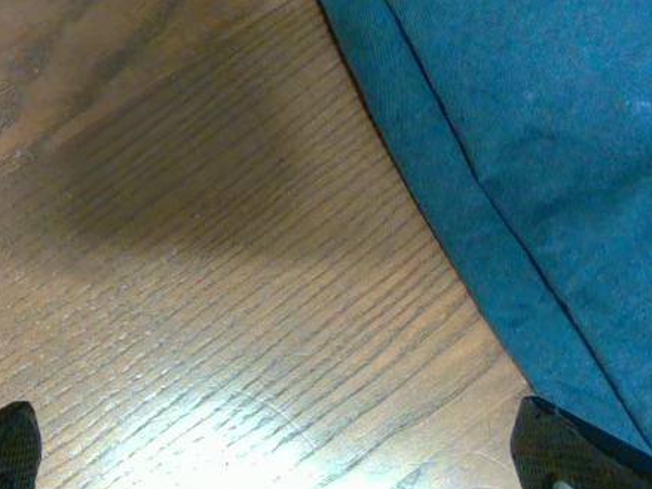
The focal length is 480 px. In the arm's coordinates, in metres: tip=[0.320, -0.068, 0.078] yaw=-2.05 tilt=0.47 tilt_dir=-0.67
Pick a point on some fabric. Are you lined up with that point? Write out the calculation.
Fabric: pixel (562, 107)
Where the gripper would land: (249, 364)
Gap right in the picture ≈ 0.117 m
Gap up in the picture ≈ 0.099 m
Picture right, in the arm's axes = (cos(yaw), sin(yaw)) = (cos(-2.05), sin(-2.05)) = (-0.461, -0.887)
Picture up, in the arm's axes = (-sin(yaw), cos(yaw)) = (0.887, -0.461)
Move = gap right · picture right + gap up · picture up = 0.117 · (-0.461, -0.887) + 0.099 · (0.887, -0.461) = (0.034, -0.149) m
Target = tip + move = (0.320, -0.068) + (0.034, -0.149) = (0.354, -0.217) m
Distance to move = √(0.034² + (-0.149)²) = 0.153 m
Lined up (within 0.02 m)? 0.153 ≥ 0.02, so no
